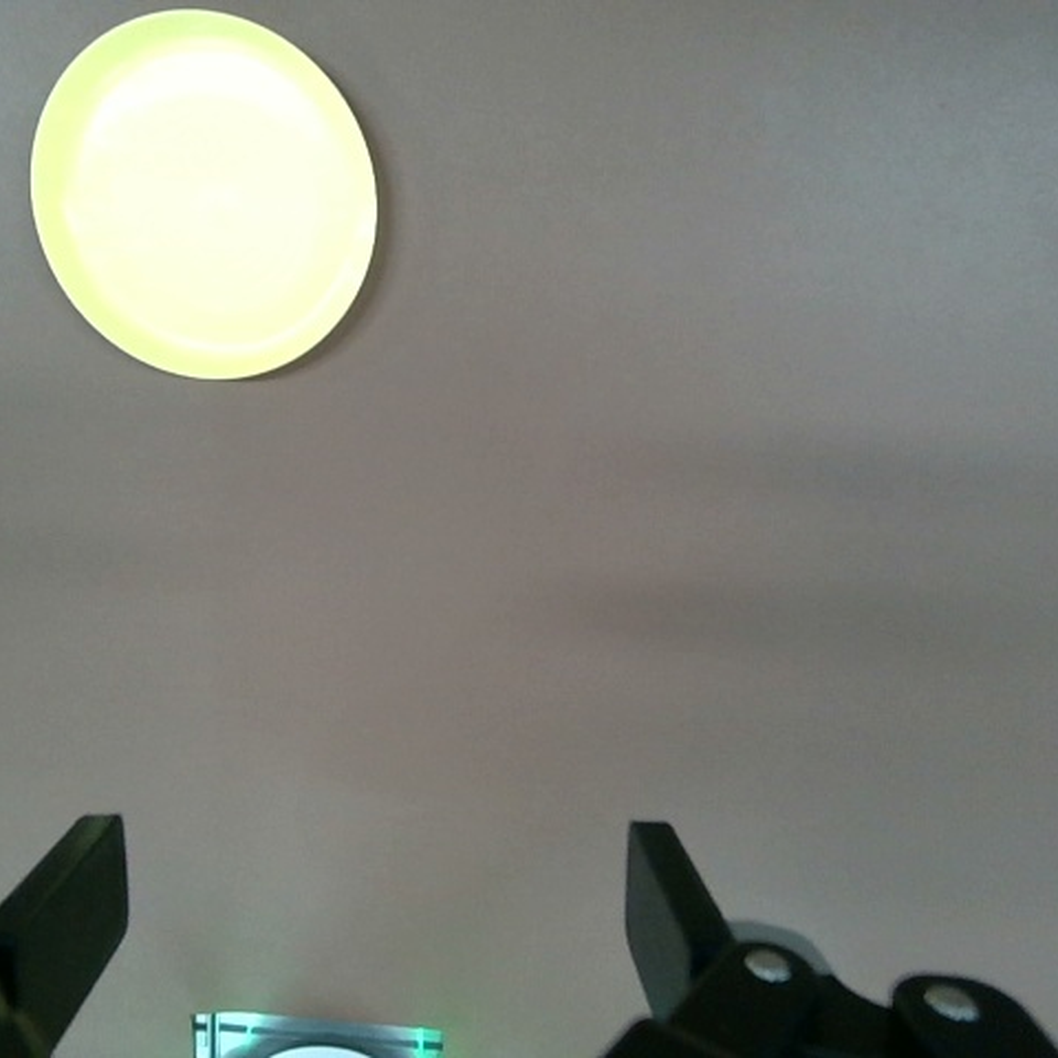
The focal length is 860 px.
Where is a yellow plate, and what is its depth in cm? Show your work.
Position in the image: (203, 188)
Edges: (31, 195), (375, 195)
Apparent size = 375 − 31 = 344 px
Actual size ≈ 18.6 cm
Depth = focal length × actual size / apparent size = 860 × 18.6 / 344 = 46.5 cm
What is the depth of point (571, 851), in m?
0.59
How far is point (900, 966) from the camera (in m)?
0.62
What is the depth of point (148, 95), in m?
0.45
